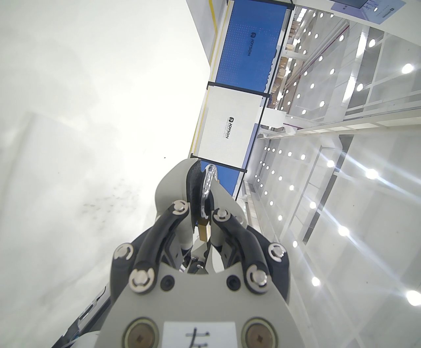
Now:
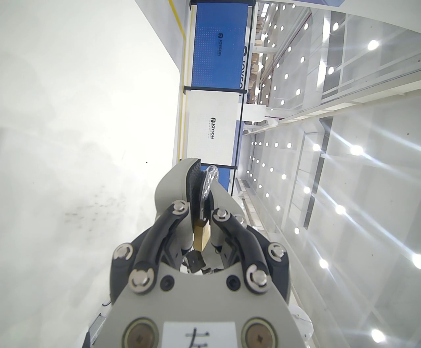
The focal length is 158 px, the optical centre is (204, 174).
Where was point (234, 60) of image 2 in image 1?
[262, 62]
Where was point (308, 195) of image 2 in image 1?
[313, 211]
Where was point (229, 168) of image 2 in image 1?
[239, 170]
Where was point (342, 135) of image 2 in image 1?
[360, 156]
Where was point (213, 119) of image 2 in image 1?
[231, 119]
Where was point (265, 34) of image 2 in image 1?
[297, 39]
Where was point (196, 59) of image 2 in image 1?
[224, 55]
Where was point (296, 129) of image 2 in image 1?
[313, 141]
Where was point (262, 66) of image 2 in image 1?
[289, 71]
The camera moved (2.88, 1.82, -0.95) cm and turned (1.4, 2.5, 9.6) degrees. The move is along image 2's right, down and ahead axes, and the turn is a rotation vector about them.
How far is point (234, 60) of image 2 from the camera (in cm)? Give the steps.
In image 1: (262, 62)
Lens distortion: small
With the camera's turn undone = (262, 62) rotated by (-1.4, -2.5, -9.6) degrees = (235, 62)
Shift in y = 62 - 60 = 2 px, too small to triangulate
Estimated depth ~ 275.1 cm
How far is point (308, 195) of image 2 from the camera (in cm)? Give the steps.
In image 1: (313, 211)
Lens distortion: small
With the camera's turn undone = (313, 211) rotated by (-1.4, -2.5, -9.6) degrees = (308, 196)
Shift in y = 196 - 195 = 1 px, too small to triangulate
Estimated depth ~ 648.5 cm
